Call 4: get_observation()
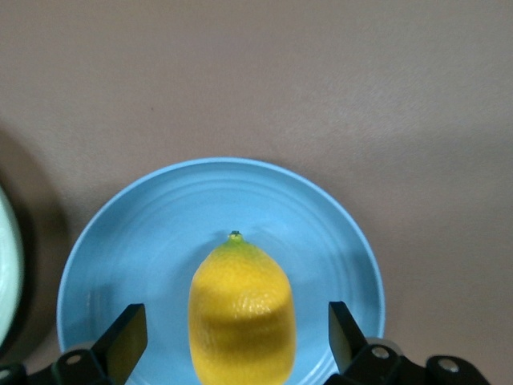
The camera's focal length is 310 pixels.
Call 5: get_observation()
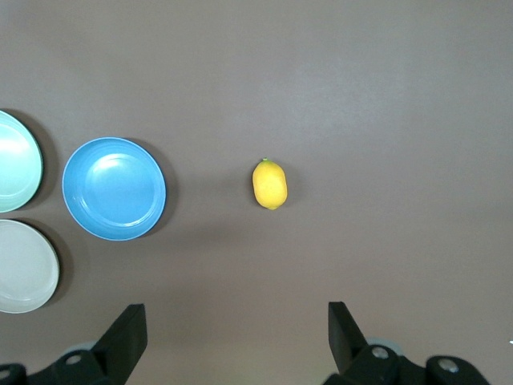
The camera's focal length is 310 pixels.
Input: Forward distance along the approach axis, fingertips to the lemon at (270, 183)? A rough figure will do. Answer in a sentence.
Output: Only counting the approach direction, the lemon at (270, 183) is forward of the fingertip plane by 37 cm.
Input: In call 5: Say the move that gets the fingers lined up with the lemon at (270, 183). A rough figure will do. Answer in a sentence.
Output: The planar move that aligns the end effector with the lemon at (270, 183) is 3 cm to the right and 3 cm up.
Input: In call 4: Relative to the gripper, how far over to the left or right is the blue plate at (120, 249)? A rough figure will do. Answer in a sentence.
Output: Compared with the fingertips, the blue plate at (120, 249) sits off to the side by 7 cm to the left.
